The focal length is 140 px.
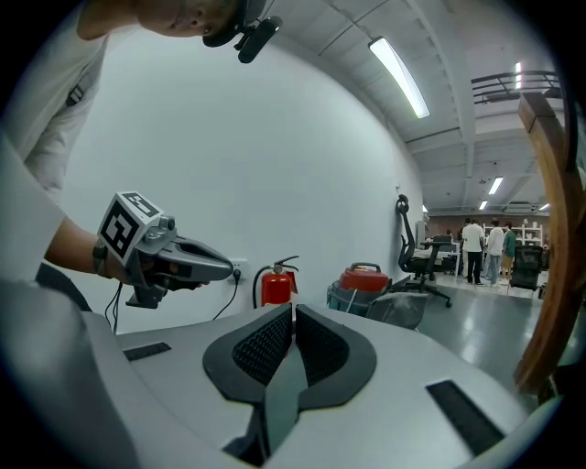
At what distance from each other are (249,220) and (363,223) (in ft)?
2.866

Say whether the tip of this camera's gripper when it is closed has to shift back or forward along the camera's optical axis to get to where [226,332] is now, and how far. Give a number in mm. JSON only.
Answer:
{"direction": "back", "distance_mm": 50}

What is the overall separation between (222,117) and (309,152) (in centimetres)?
50.2

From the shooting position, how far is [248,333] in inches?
2.32

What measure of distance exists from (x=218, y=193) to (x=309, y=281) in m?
0.650

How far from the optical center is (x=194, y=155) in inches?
17.51

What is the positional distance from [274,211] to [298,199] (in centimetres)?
15.3

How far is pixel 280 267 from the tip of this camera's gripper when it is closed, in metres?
0.460

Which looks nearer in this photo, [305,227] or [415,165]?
[305,227]

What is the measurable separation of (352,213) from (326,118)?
74.1cm

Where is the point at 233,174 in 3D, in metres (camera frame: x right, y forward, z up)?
(-0.260, 0.538, 0.267)

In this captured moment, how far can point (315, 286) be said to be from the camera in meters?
0.799

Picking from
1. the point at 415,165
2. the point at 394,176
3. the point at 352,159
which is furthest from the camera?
the point at 415,165

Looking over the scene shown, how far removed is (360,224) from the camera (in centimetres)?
101.8

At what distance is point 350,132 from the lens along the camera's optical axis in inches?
38.10

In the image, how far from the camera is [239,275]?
553 mm

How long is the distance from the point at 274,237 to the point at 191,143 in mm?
560

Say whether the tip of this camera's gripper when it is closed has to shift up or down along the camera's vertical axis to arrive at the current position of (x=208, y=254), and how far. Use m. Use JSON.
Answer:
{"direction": "up", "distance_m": 0.025}

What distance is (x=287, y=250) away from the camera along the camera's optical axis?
687 mm

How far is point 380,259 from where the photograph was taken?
48.83 inches

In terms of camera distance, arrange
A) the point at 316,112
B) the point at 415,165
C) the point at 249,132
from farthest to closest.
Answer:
the point at 415,165 > the point at 316,112 > the point at 249,132

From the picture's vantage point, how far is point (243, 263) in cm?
57.1

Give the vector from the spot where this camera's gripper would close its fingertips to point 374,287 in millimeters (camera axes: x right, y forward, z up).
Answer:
(328, 380, -149)

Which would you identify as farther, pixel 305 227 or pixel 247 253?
pixel 305 227

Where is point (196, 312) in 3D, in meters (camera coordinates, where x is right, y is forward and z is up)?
(-0.416, 0.469, -0.325)

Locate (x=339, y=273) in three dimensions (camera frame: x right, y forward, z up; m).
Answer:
(0.309, 0.907, -0.255)

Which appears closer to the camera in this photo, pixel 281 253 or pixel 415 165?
pixel 281 253
